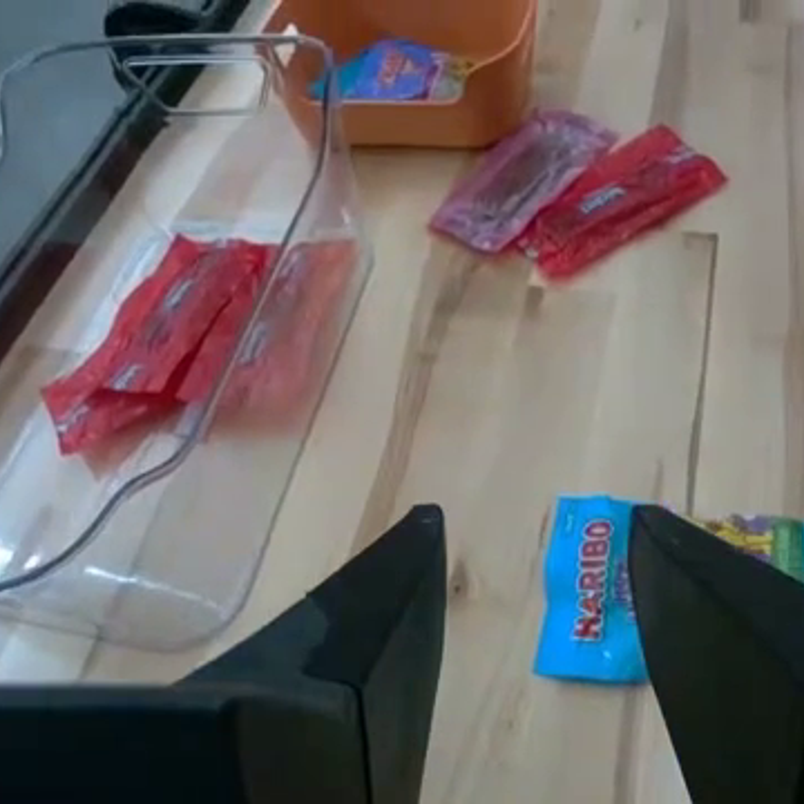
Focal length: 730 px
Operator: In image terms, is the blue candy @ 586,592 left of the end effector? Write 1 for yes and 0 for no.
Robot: 0
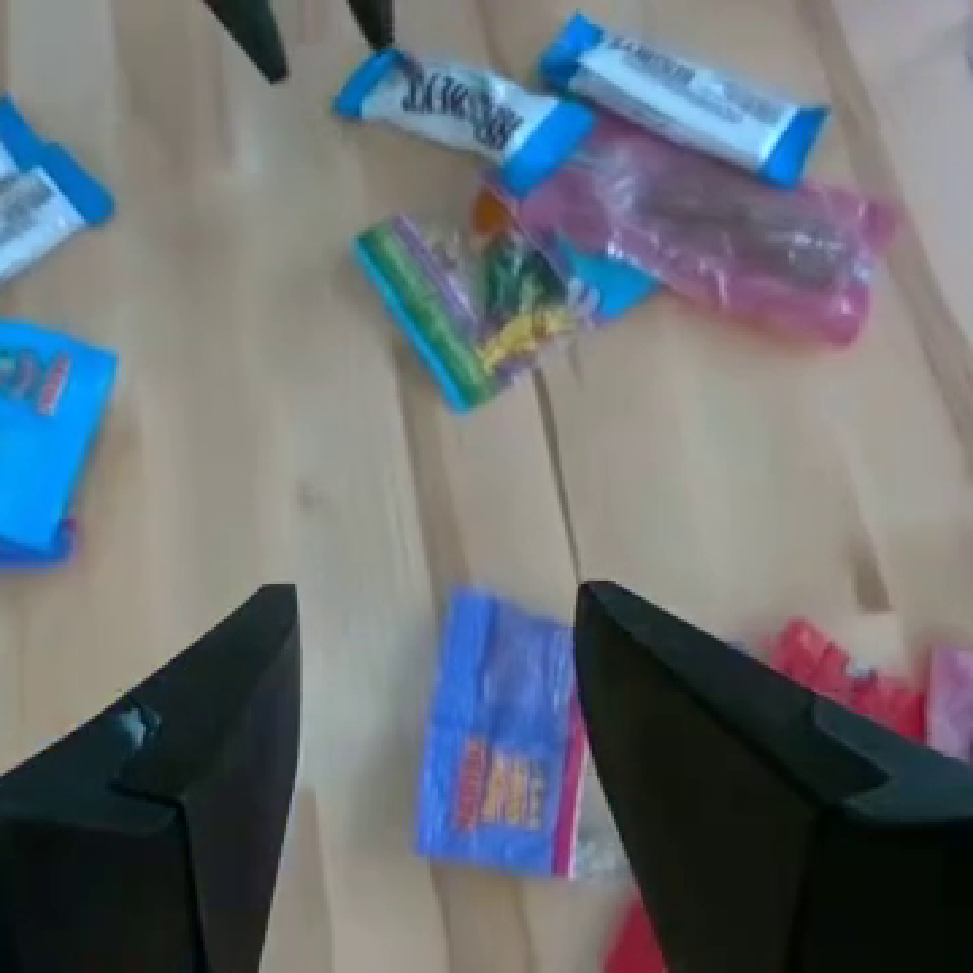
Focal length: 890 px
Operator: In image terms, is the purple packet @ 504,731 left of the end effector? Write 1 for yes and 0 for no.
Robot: 0
